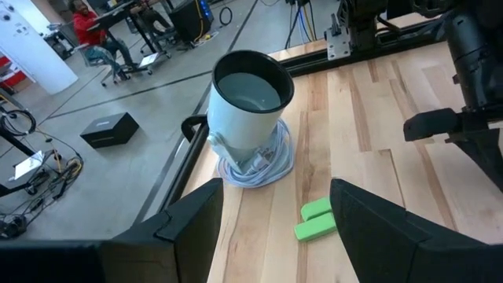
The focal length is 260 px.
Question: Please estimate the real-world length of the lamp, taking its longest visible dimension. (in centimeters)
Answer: Around 20.9 cm.

